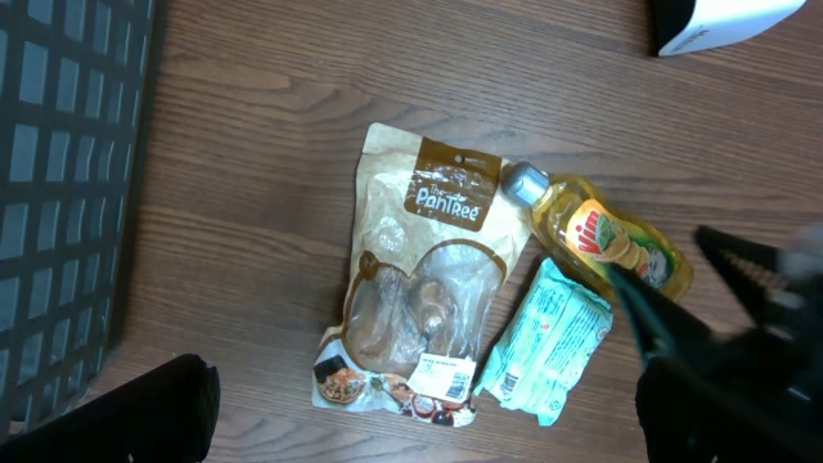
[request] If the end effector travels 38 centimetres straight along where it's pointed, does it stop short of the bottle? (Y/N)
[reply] N.
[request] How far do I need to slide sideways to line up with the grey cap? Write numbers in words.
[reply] Eight centimetres to the right.
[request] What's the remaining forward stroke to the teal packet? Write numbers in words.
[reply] Twenty centimetres.
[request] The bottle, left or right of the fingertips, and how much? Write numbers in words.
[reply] Fourteen centimetres to the right.
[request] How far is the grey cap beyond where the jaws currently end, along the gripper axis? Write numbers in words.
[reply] Twenty-three centimetres.
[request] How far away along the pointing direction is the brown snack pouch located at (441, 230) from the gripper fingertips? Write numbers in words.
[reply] Twenty-three centimetres.
